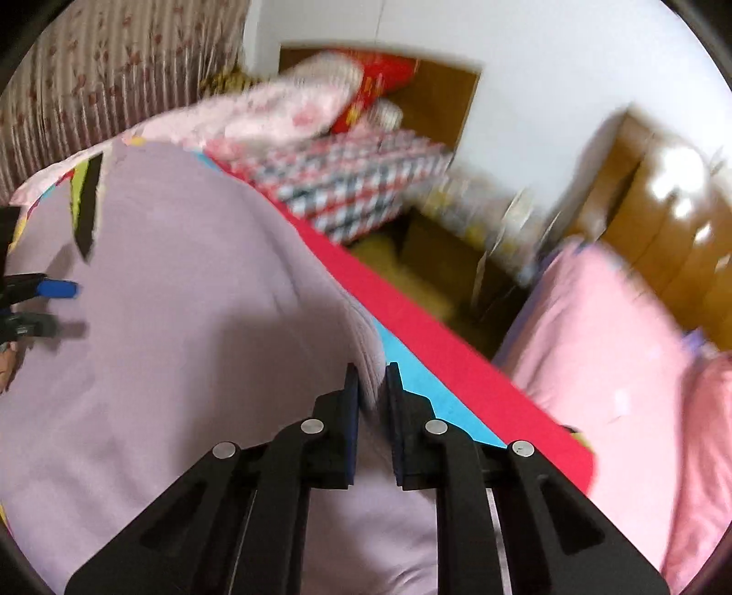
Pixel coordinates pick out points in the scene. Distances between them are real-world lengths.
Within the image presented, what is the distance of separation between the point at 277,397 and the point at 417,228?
100.7 centimetres

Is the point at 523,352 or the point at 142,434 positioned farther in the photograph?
the point at 523,352

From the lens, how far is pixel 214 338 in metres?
0.186

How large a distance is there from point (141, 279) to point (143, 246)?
0.055 meters

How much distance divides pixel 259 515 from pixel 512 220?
3.315 feet

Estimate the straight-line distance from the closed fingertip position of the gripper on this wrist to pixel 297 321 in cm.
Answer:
8.9

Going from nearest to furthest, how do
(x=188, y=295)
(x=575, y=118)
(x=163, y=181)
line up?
(x=188, y=295), (x=163, y=181), (x=575, y=118)

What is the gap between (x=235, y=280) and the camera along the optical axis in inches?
8.88

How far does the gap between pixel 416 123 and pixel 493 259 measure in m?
0.799

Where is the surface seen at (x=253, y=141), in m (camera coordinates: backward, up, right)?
(-0.772, 0.532, -0.375)

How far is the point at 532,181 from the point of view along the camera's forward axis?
99.1 centimetres

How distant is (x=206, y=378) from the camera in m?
0.164

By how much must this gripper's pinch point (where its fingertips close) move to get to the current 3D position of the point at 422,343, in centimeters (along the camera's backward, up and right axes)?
(-11.5, 0.1, 4.7)

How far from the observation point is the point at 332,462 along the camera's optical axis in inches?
2.57

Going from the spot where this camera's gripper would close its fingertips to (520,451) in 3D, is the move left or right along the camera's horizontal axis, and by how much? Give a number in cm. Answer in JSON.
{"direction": "right", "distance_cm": 4.1}

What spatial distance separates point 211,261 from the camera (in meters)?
0.236

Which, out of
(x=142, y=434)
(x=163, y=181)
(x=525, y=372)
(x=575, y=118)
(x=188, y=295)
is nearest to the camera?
(x=142, y=434)

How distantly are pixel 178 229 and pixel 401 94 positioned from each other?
1323 mm

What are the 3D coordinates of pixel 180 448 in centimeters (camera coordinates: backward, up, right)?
(-12.7, -8.8, -11.3)

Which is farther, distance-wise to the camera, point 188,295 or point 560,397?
point 560,397

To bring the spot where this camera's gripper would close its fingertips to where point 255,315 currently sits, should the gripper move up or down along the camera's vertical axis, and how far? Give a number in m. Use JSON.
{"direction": "up", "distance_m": 0.027}

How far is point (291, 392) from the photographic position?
166 mm

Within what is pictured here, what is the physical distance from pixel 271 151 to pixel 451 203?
25.32 inches

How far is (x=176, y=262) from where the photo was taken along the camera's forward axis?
0.226m

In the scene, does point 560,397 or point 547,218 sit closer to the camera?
point 560,397

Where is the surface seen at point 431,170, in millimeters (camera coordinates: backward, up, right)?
(-1027, 530, 258)

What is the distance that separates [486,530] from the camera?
0.039m
